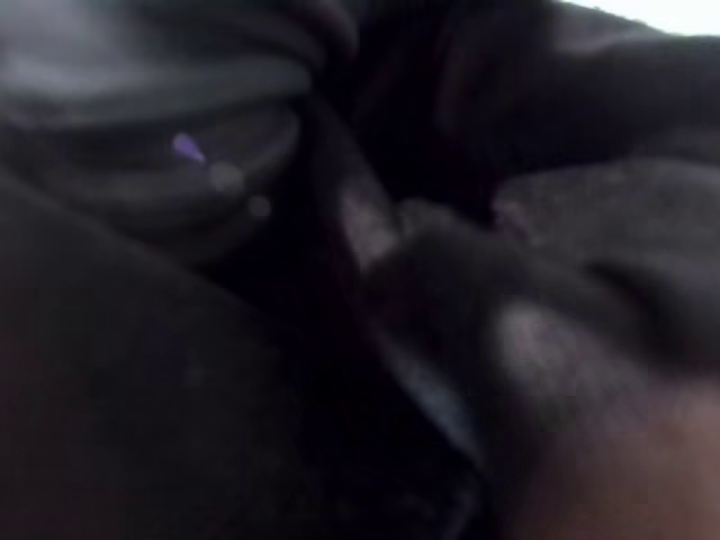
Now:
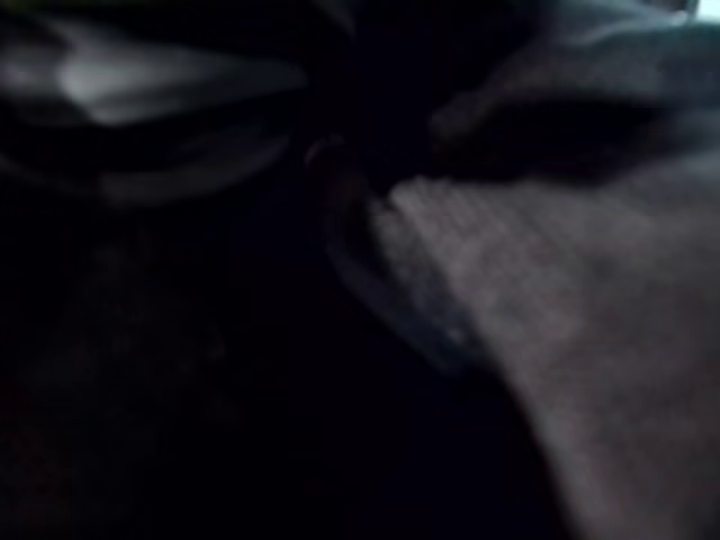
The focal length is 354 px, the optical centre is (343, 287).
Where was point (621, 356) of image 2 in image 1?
out of view
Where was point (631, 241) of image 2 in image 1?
out of view
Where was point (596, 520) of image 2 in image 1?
out of view
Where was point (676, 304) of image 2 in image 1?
out of view
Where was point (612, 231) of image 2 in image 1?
out of view
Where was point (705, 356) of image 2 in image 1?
out of view
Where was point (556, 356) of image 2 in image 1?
out of view
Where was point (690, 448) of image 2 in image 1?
out of view
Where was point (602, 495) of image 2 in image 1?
out of view
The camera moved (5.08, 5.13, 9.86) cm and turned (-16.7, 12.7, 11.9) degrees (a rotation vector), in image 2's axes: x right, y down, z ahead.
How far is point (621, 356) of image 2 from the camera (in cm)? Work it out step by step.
Match in image 1: out of view, so can't triangulate
Depth: about 4.5 cm
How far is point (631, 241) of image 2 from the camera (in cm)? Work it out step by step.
Match in image 1: out of view, so can't triangulate
Depth: about 5.0 cm
